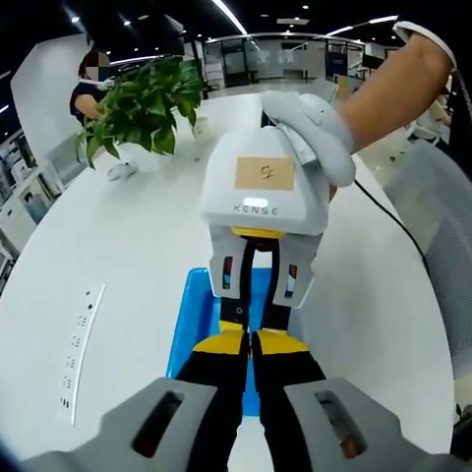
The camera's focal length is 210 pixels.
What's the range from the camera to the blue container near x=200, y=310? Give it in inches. Around 10.2 inches.
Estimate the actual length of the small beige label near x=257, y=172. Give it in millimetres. It measures roughly 25 millimetres.
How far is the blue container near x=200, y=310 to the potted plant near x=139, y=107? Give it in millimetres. I get 448 millimetres.
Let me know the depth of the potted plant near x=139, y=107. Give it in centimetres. 36.0 centimetres, roughly.
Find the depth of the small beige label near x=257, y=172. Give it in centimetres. Roughly 8.8 centimetres.
